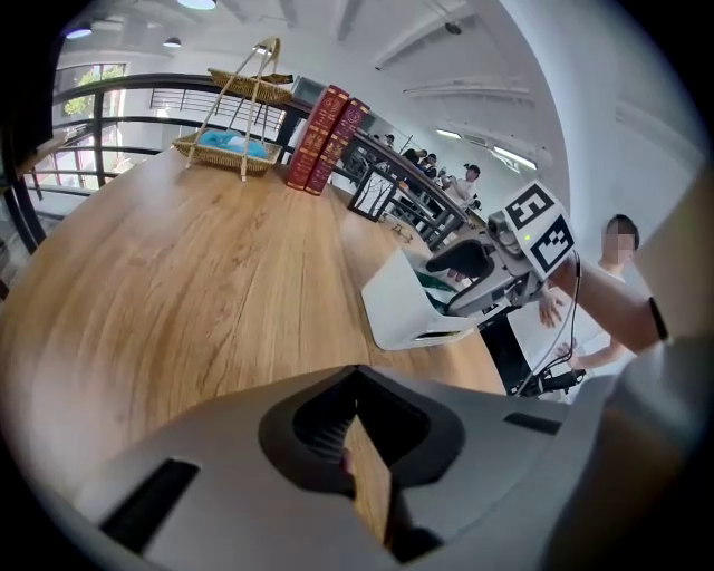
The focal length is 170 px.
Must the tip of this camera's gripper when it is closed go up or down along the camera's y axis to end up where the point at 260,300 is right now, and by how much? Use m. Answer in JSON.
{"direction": "up", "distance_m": 0.034}

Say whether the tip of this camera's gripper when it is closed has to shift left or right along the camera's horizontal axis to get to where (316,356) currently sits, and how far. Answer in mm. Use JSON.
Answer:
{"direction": "left", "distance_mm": 53}

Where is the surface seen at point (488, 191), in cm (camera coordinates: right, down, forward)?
(369.1, -260.6, 363.7)

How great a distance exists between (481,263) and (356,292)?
0.212 meters

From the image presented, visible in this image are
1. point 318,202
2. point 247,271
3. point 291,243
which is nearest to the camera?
point 247,271

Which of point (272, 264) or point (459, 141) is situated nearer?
point (272, 264)

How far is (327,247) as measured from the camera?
320 mm

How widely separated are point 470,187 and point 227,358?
3.320 metres

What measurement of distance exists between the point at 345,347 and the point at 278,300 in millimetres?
103

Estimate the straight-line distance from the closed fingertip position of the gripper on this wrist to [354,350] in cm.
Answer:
10.6

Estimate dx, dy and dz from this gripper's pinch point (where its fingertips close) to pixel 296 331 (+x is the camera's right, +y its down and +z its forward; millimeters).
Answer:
(-77, 2, 75)

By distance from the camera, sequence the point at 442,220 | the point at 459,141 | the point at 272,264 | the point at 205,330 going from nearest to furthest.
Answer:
the point at 205,330, the point at 272,264, the point at 442,220, the point at 459,141

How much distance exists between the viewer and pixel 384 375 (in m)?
0.093

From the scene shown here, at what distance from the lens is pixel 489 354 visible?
16.69 inches

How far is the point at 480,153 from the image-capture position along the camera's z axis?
345.2 centimetres

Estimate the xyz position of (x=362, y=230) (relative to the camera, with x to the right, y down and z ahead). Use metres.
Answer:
(0.016, -0.150, 0.455)

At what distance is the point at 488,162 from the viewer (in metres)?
3.401

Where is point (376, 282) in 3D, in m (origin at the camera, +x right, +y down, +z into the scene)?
(0.031, -0.002, 0.254)

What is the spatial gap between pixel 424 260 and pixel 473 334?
1.177 ft

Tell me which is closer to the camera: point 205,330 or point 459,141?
point 205,330

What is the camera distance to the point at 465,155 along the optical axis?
12.285 ft

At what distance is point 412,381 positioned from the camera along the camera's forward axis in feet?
0.269

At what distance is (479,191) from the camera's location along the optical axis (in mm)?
3821

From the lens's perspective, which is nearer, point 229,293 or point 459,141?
point 229,293

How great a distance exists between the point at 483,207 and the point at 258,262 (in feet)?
18.370

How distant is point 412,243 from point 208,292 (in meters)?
0.633

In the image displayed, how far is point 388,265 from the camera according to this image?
237 mm
